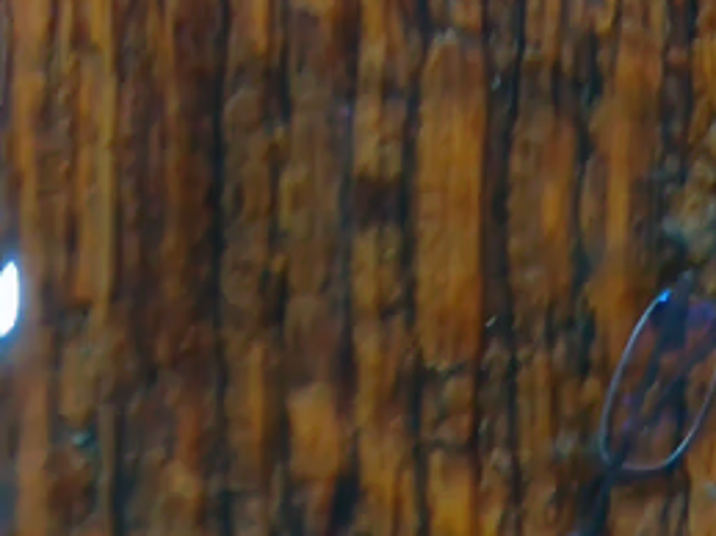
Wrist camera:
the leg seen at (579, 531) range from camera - 32.6 centimetres
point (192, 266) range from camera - 34.5 centimetres
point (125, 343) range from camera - 35.0 centimetres
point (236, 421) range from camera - 34.5 centimetres
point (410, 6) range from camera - 32.9 centimetres
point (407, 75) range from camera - 33.0 centimetres
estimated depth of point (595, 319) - 32.2 centimetres
